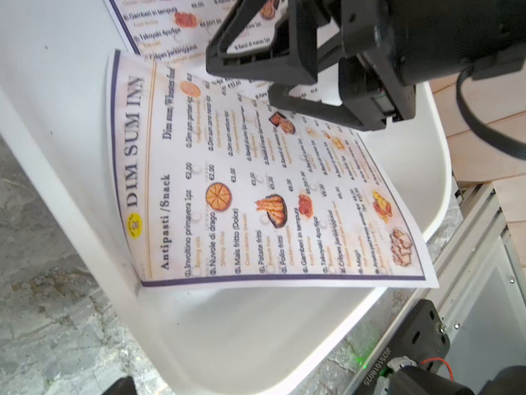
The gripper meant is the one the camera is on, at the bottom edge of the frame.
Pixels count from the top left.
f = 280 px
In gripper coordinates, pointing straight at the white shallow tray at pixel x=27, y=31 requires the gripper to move up.
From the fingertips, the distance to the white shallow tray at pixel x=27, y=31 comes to 0.205 m.
